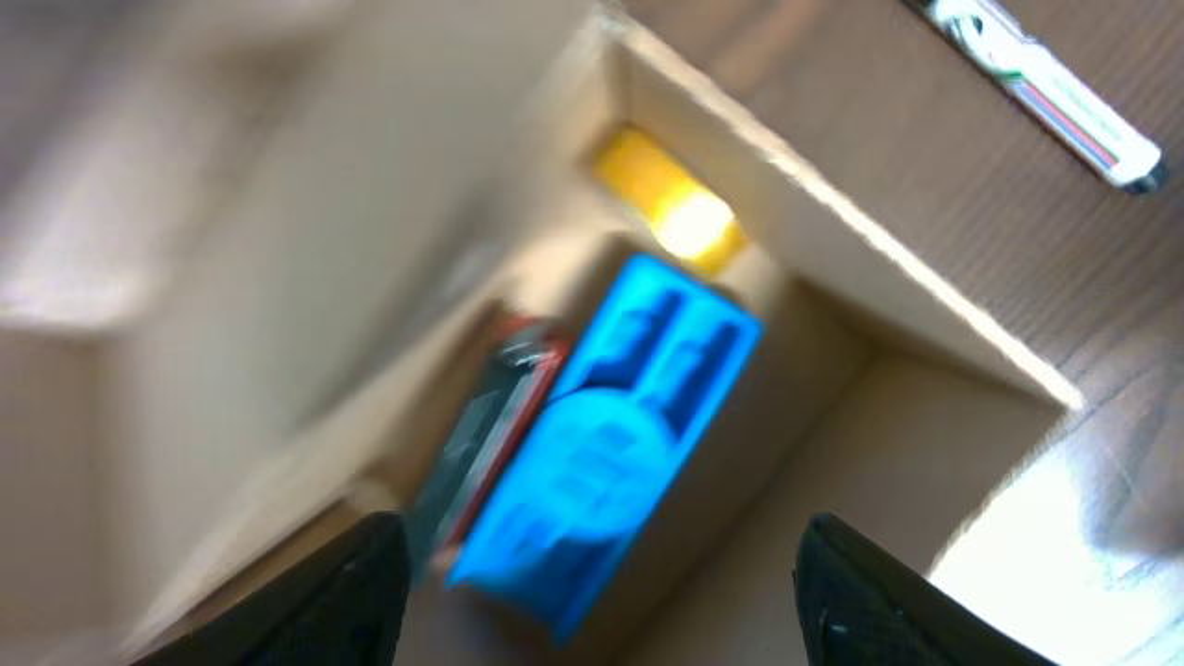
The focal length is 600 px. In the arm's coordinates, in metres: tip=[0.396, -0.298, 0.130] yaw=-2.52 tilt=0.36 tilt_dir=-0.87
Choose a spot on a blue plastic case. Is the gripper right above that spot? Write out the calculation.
Blue plastic case: pixel (648, 378)
Where the gripper would land: (603, 399)
Offset right in the image ~ 0.016 m
Offset up in the image ~ 0.007 m
Image right, in the arm's axes = (cos(yaw), sin(yaw)) = (cos(-2.52), sin(-2.52)) = (-0.813, -0.582)
Image up, in the arm's axes = (-sin(yaw), cos(yaw)) = (0.582, -0.813)
Move = offset right * image right + offset up * image up = 0.016 * (-0.813, -0.582) + 0.007 * (0.582, -0.813) = (-0.009, -0.015) m
Goal = tip + move = (0.396, -0.298) + (-0.009, -0.015) = (0.387, -0.313) m
Length of the move = sqrt((-0.009)**2 + (-0.015)**2) = 0.017 m
Lined up (within 0.02 m)? 0.017 < 0.02, so yes
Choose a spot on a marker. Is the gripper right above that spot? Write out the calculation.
Marker: pixel (1079, 121)
Where the gripper would land: (603, 399)
Offset right in the image ~ 0.160 m
Offset up in the image ~ 0.097 m
Image right, in the arm's axes = (cos(yaw), sin(yaw)) = (cos(-2.52), sin(-2.52)) = (-0.813, -0.582)
Image up, in the arm's axes = (-sin(yaw), cos(yaw)) = (0.582, -0.813)
Move = offset right * image right + offset up * image up = 0.160 * (-0.813, -0.582) + 0.097 * (0.582, -0.813) = (-0.074, -0.172) m
Goal = tip + move = (0.396, -0.298) + (-0.074, -0.172) = (0.322, -0.470) m
Length of the move = sqrt((-0.074)**2 + (-0.172)**2) = 0.187 m
Lined up (within 0.02 m)? 0.187 >= 0.02, so no
